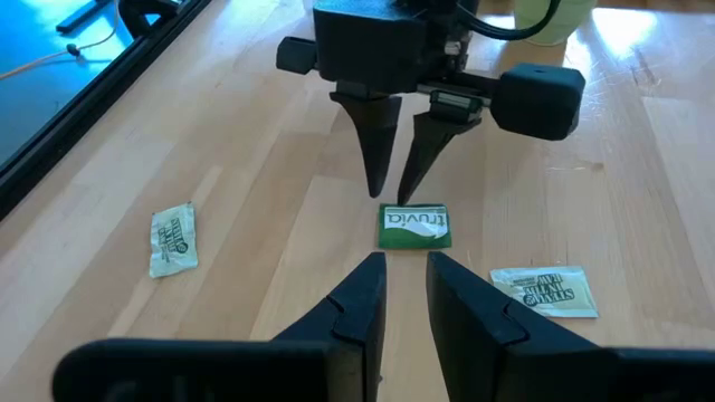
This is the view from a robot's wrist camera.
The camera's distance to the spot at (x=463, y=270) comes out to 89 millimetres.
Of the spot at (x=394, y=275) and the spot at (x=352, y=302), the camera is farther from the spot at (x=394, y=275).
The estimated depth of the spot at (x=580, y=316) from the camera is 228 millimetres.
